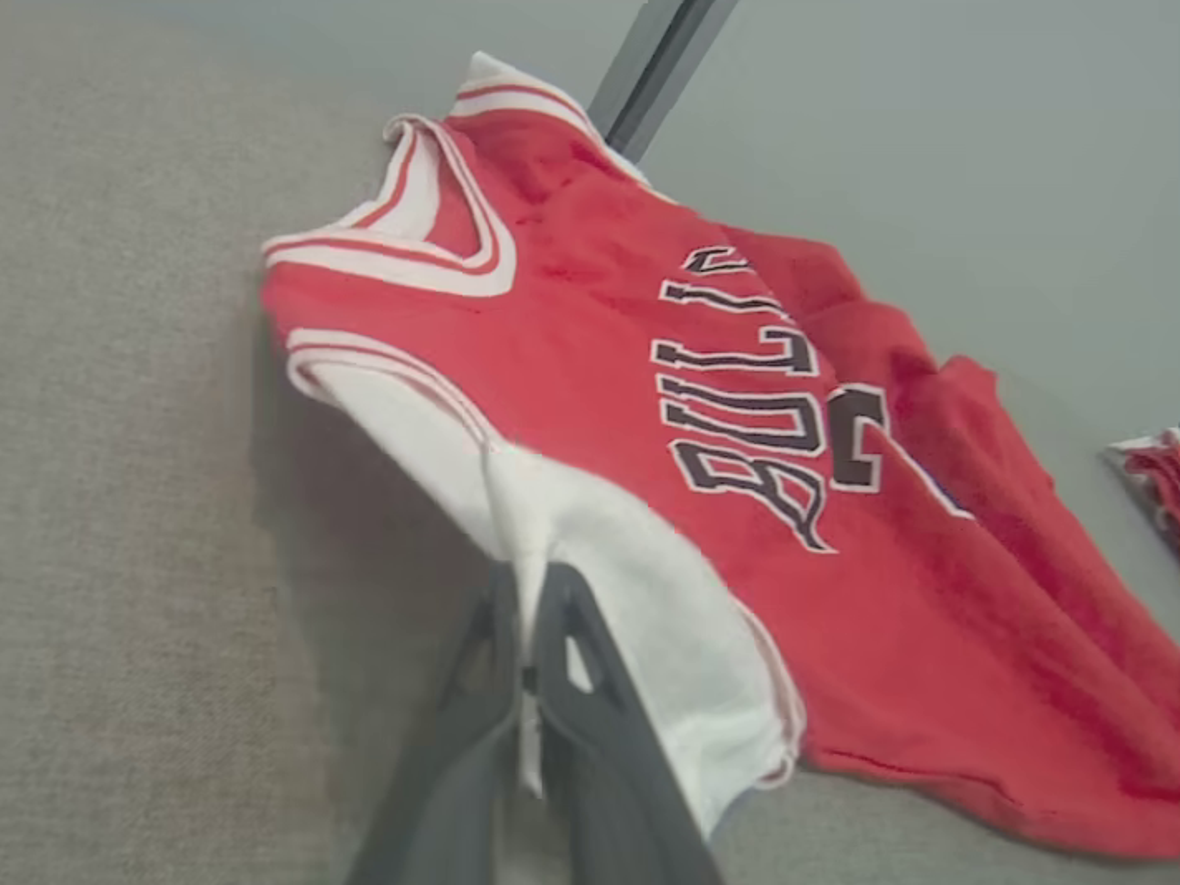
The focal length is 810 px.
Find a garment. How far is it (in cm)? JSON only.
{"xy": [619, 338], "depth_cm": 28.9}
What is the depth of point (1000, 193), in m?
0.791
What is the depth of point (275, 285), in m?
0.218
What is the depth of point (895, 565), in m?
0.287
